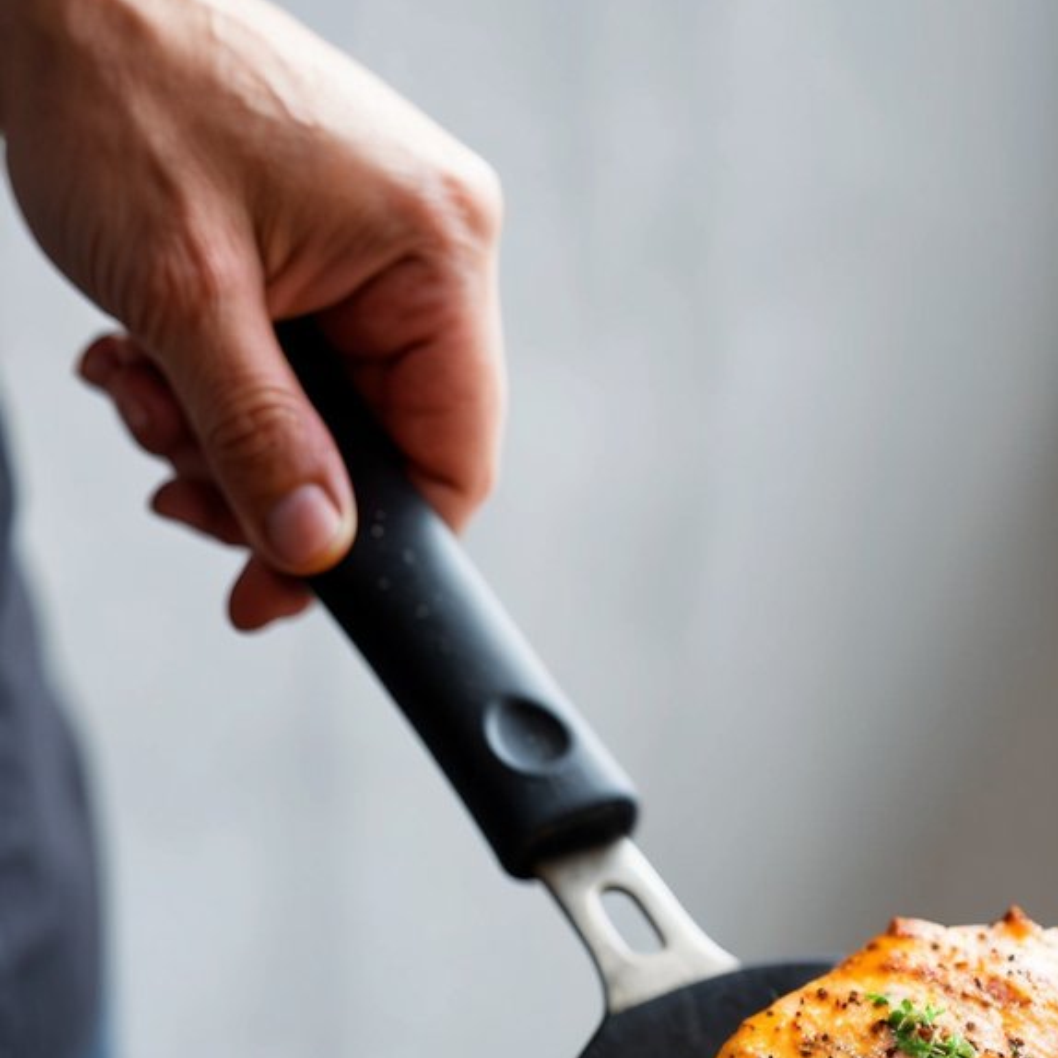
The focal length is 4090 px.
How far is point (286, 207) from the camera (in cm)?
96.6
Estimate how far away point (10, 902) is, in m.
1.152
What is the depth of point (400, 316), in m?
1.002
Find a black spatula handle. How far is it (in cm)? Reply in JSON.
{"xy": [456, 649], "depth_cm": 91.3}
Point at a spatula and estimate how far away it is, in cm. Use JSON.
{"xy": [705, 987], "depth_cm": 90.5}
